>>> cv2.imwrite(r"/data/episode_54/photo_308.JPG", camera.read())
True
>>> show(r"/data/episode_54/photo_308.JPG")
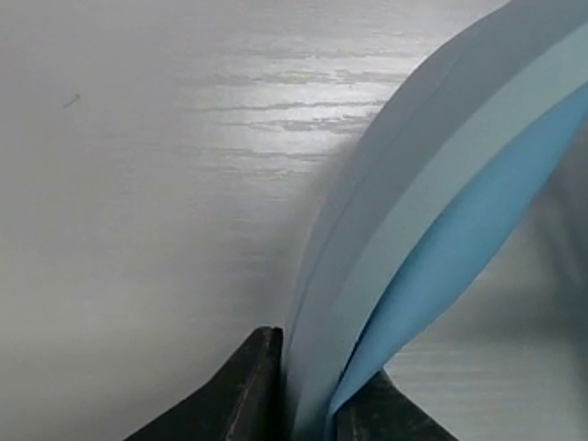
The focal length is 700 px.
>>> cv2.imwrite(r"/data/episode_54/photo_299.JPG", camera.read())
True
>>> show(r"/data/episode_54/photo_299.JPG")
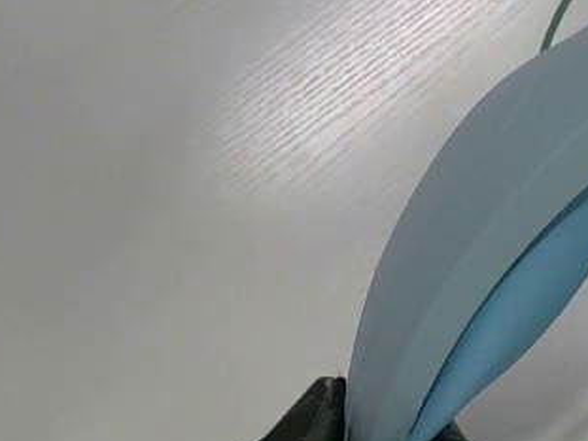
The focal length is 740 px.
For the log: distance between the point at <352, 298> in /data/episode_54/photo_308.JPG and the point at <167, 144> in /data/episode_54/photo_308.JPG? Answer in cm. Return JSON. {"estimate_cm": 8.3}
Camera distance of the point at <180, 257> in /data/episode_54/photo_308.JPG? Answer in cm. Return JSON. {"estimate_cm": 16.6}
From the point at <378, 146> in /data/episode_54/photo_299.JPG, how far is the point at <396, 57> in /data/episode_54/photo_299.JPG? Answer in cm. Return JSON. {"estimate_cm": 4.4}
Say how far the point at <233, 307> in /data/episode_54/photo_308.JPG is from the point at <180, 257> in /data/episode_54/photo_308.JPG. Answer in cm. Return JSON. {"estimate_cm": 1.7}
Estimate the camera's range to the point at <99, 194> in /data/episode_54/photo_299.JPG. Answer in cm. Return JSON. {"estimate_cm": 35.9}
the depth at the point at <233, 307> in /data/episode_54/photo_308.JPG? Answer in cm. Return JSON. {"estimate_cm": 16.7}
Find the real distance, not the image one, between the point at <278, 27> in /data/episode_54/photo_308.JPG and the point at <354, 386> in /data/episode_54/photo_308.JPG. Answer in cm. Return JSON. {"estimate_cm": 10.2}
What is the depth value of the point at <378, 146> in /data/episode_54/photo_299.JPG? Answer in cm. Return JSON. {"estimate_cm": 35.4}
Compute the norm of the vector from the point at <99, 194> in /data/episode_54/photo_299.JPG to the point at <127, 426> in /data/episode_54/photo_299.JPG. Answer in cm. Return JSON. {"estimate_cm": 10.7}
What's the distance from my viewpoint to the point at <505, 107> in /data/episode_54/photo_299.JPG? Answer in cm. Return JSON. {"estimate_cm": 11.4}
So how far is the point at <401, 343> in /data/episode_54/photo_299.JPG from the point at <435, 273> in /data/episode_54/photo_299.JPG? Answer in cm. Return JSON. {"estimate_cm": 1.1}
